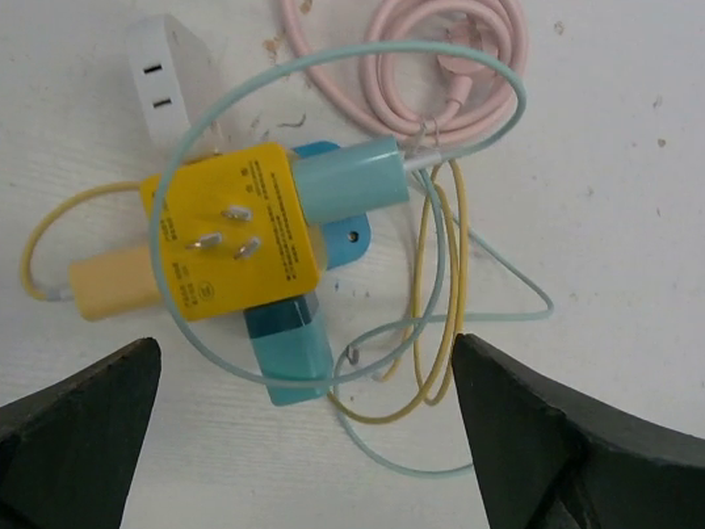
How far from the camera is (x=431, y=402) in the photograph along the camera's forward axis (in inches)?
11.79

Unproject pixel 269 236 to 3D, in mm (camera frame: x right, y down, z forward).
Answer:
(-32, -11, 196)

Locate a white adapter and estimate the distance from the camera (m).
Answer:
[171, 78], 0.184 m

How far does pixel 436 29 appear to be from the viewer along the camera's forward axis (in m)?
0.290

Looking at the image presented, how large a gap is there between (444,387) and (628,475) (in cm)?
24.0

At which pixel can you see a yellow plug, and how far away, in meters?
(110, 284), 0.208 meters

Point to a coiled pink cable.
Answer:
(516,36)

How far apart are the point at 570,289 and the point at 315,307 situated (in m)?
0.189

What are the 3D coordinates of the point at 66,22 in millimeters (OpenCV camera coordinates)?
(-136, -115, 235)

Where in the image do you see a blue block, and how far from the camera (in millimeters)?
(290, 351), 208 millimeters

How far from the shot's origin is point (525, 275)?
32.0cm

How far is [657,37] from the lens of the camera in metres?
0.347

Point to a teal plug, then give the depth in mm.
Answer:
(353, 176), 198 mm

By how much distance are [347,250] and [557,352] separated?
0.160m

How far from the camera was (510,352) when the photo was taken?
0.318 metres

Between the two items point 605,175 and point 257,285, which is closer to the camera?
point 257,285

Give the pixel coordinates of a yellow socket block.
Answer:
(229, 239)

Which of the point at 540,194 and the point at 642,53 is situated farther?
the point at 642,53

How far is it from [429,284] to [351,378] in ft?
0.234

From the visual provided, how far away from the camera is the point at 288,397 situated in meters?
0.213

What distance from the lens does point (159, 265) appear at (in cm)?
19.8

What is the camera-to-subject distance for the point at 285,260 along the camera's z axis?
0.649 ft
